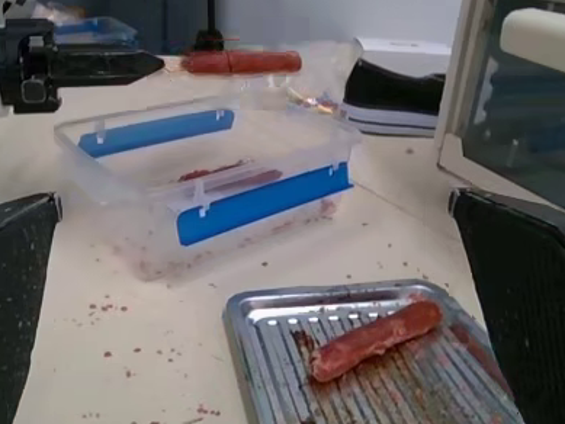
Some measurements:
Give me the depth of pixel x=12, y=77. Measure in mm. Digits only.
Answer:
335
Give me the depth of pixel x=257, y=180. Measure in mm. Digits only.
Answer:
374
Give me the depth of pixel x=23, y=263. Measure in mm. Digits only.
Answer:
82
